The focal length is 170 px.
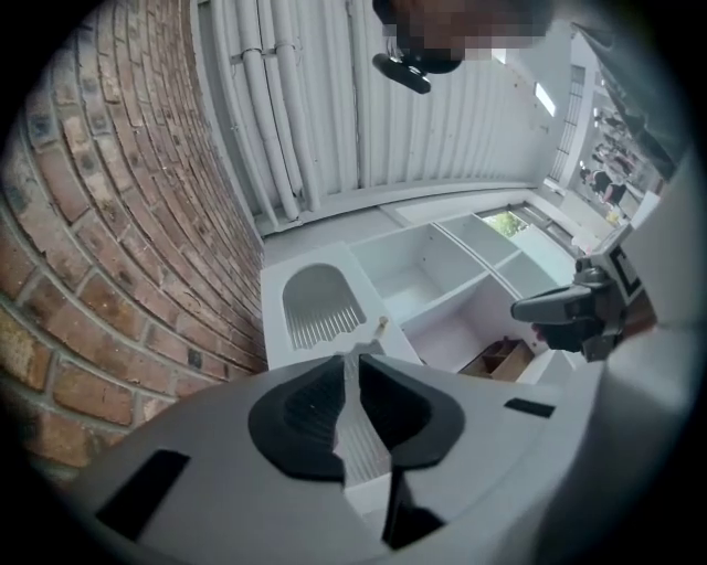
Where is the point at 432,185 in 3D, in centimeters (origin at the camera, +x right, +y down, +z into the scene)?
(84.8, -97.1, 152.4)

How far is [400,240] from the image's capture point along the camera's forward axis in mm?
645

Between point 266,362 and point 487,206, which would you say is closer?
point 266,362

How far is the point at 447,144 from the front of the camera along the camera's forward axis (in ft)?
4.51

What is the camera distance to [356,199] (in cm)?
130.9

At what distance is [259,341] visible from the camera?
1.833 feet

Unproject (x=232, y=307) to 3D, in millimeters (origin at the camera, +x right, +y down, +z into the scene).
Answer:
(-378, 94, 459)

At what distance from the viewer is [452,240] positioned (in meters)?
0.57

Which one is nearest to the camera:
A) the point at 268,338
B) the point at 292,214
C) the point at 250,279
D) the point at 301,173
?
the point at 268,338

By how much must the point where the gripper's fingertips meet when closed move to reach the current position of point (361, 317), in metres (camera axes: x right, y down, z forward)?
(0.016, 0.042, 0.283)

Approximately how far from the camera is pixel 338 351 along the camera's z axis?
335 mm

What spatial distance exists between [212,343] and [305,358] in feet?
0.74

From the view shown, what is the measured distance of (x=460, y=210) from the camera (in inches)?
69.77

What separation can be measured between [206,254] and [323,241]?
2.702 feet

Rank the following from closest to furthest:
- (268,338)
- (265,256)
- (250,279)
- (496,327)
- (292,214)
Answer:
1. (268,338)
2. (496,327)
3. (250,279)
4. (292,214)
5. (265,256)

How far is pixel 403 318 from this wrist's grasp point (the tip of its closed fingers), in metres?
0.30

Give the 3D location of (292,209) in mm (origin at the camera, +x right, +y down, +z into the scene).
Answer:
(-363, -420, 942)

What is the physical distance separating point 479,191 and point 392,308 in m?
2.33

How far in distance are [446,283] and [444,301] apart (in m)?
0.31

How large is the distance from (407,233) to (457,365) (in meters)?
0.54

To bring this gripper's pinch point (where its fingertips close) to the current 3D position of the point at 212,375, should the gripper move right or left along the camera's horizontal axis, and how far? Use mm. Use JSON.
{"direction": "left", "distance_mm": 302}

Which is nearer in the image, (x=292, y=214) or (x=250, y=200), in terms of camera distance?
(x=292, y=214)

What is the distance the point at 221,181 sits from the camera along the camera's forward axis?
23.06 inches

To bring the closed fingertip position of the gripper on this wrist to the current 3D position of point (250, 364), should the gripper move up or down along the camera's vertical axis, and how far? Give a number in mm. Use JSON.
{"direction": "down", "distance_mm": 214}

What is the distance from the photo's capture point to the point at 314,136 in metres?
0.98

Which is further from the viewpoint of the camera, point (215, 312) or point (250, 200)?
point (250, 200)

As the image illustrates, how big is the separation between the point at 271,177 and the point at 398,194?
1.10m
